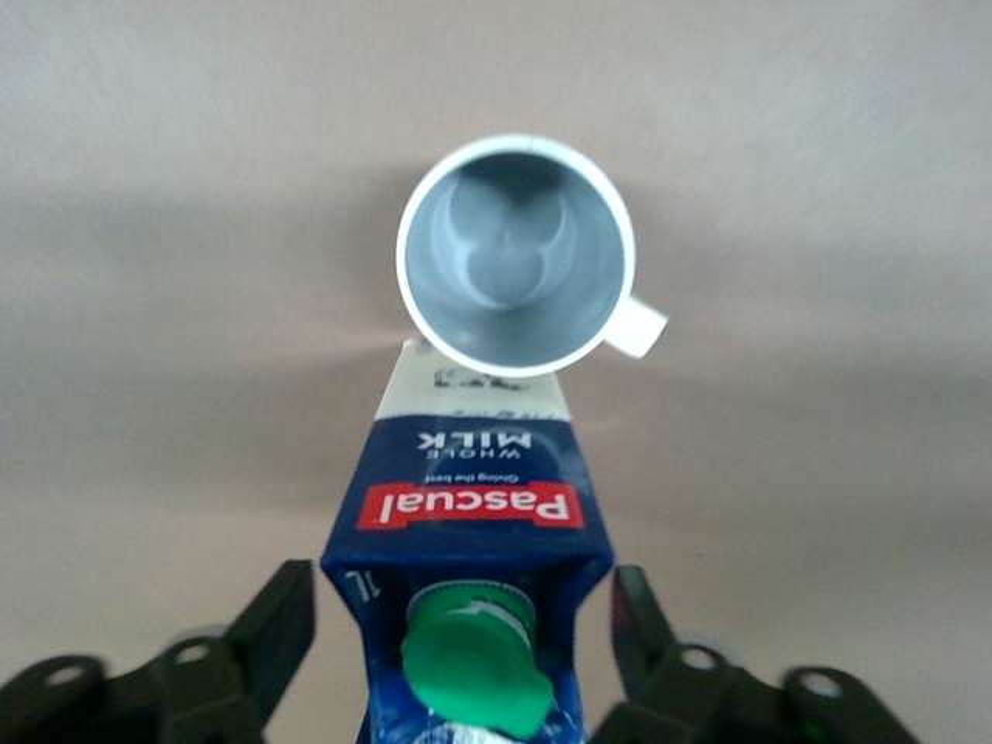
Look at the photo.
Suppose the milk and the cup were shifted, keeping their distances from the camera, so it looked straight through both. Which would be at the back, the cup or the milk? -> the cup
Suppose a laser rangefinder on the camera measures both. Which reflection returns sooner, the milk or the cup? -> the milk
